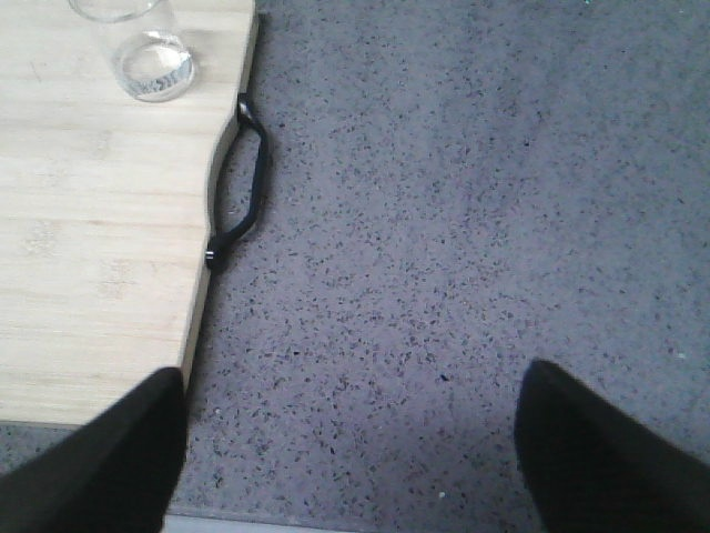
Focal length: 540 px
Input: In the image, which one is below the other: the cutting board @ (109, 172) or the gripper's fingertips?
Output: the gripper's fingertips
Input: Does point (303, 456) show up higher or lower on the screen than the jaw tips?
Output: lower
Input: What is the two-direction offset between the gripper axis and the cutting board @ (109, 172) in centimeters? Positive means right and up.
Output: (-13.3, 0.9)
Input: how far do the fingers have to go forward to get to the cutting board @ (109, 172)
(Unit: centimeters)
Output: 19.6
